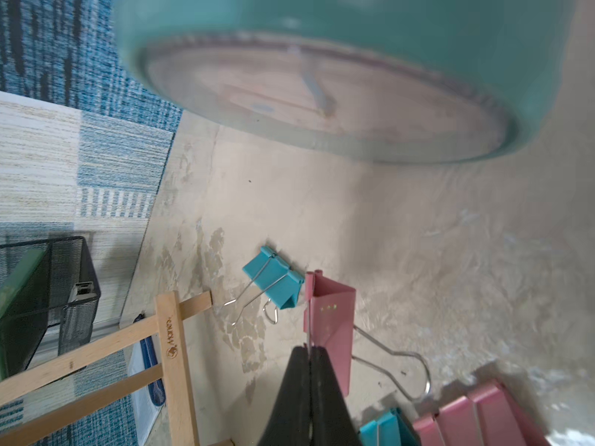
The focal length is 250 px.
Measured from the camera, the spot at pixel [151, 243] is 19.0 inches away.
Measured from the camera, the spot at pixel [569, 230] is 3.7 inches away.
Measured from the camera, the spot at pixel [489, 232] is 4.4 inches away.
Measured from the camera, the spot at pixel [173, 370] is 10.2 inches away.
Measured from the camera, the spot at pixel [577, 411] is 3.7 inches away.
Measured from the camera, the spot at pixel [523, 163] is 4.0 inches away.
